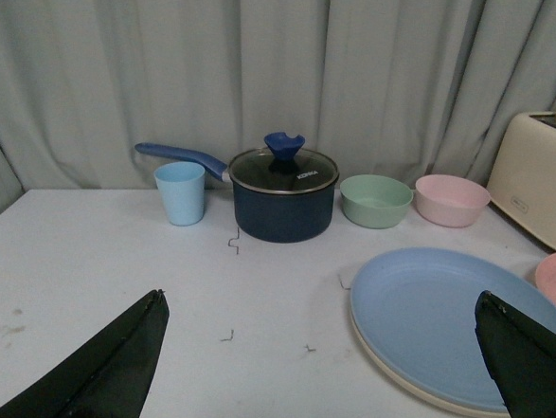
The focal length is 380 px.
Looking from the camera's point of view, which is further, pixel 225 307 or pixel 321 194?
pixel 321 194

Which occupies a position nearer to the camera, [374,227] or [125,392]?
[125,392]

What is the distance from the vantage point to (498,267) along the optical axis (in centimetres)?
45.7

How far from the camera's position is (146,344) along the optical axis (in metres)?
0.087

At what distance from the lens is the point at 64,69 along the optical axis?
562 mm

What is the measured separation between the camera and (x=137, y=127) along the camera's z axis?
621 mm

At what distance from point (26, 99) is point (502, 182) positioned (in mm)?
786

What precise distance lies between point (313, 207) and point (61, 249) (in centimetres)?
37.5

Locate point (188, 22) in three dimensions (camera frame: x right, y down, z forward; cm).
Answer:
(-12.7, -26.2, 53.2)

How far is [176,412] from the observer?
13.23 inches

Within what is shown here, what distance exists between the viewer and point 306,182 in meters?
0.535

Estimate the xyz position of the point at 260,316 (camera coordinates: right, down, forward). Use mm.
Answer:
(-21, 125, 438)

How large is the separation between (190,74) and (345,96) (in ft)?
0.790

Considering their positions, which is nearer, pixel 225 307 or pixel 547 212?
pixel 225 307

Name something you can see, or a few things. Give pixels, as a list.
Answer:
- blue plate (450,317)

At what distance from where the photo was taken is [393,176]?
27.59 inches

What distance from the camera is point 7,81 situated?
56.0cm

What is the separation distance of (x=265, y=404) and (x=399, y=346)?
15.0 cm
